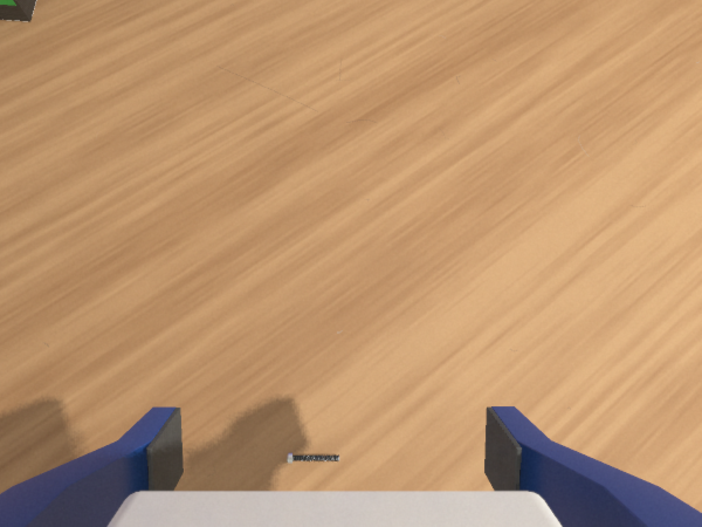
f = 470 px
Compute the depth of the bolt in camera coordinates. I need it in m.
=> 0.204
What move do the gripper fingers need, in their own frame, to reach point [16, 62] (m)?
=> left by 0.175, up by 0.143 and forward by 0.137
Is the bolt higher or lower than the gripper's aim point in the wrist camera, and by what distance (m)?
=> down by 0.043
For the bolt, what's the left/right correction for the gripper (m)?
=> left by 0.009
